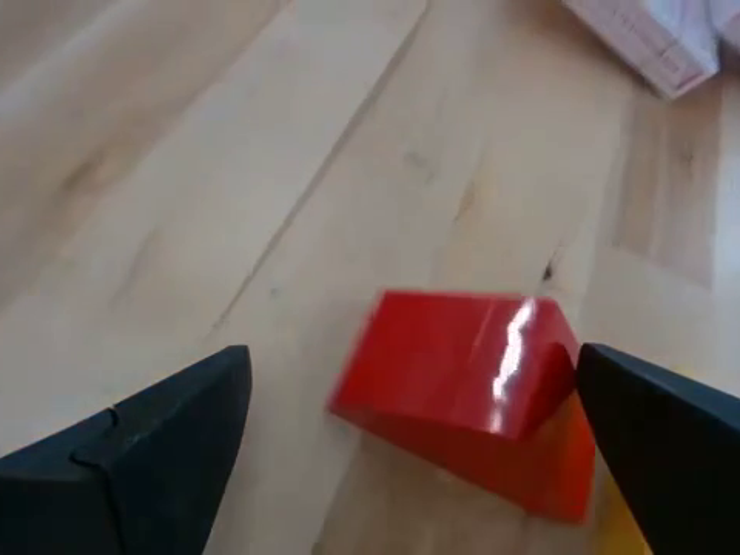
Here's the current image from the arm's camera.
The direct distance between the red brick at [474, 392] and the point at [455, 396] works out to 0.4 centimetres.
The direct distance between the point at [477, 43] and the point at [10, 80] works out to 15.7 centimetres.
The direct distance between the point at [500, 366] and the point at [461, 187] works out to 7.6 centimetres.
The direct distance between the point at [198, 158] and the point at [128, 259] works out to 3.6 centimetres.
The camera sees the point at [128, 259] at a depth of 12.5 centimetres.
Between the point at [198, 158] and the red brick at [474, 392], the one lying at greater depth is the point at [198, 158].
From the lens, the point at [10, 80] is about 14.0 centimetres away.
